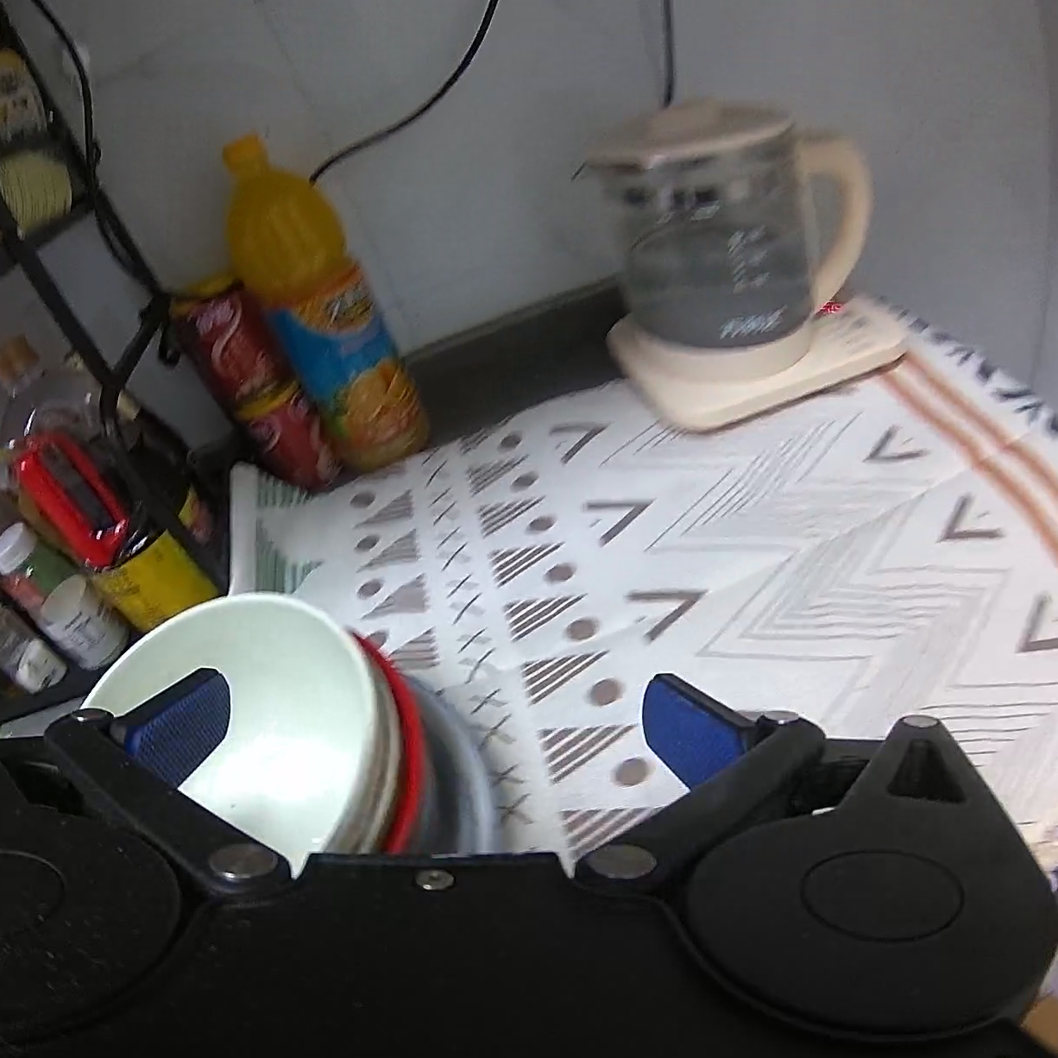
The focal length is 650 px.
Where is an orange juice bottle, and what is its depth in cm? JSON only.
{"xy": [293, 261], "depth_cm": 41.8}
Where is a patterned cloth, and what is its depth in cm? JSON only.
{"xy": [888, 546], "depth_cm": 30.5}
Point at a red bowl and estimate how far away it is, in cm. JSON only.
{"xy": [413, 780], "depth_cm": 21.3}
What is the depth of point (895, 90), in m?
0.432
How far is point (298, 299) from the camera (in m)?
0.433
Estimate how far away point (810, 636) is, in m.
0.292
